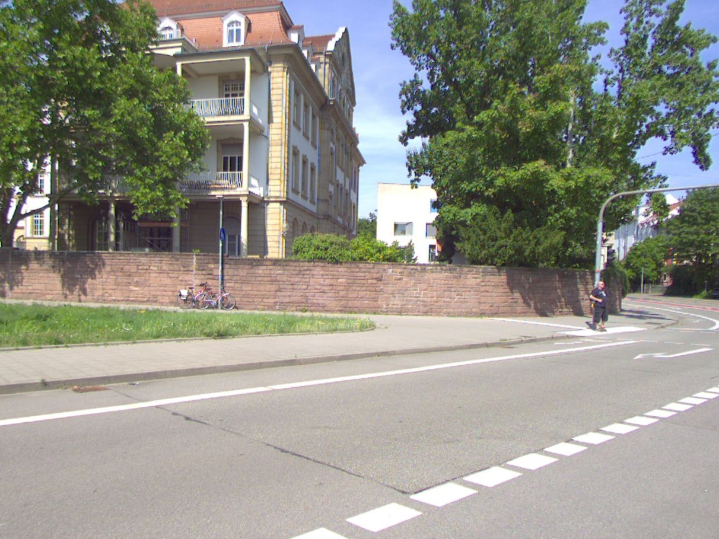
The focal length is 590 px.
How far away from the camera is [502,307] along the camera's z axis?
94.4 ft

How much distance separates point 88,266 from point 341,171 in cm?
3375

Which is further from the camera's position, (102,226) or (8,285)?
(102,226)

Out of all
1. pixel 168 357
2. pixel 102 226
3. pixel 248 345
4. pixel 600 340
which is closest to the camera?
pixel 168 357

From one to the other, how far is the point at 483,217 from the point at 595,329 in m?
7.25

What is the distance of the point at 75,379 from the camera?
26.7ft

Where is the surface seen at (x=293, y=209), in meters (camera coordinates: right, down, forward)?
(-4.47, -3.89, 39.40)

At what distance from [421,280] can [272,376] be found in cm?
1750

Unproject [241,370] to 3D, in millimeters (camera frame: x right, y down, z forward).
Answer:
(-2095, 1729, 10293)

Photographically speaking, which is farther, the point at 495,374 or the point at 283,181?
the point at 283,181

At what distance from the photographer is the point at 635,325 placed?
26.9 m

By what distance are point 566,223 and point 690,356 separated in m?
19.2

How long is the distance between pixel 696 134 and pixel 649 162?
196 centimetres

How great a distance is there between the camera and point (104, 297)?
81.4 feet

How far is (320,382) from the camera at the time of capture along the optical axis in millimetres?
9320

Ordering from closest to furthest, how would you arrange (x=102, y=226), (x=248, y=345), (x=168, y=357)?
(x=168, y=357)
(x=248, y=345)
(x=102, y=226)

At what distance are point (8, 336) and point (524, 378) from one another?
32.5 feet

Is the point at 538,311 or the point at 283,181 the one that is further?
the point at 283,181

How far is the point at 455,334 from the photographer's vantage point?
58.4 feet

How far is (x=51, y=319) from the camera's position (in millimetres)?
15255

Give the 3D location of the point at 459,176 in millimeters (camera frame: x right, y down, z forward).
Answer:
(4892, -4472, 30845)

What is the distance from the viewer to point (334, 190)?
52.3 metres

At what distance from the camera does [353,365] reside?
11486 millimetres
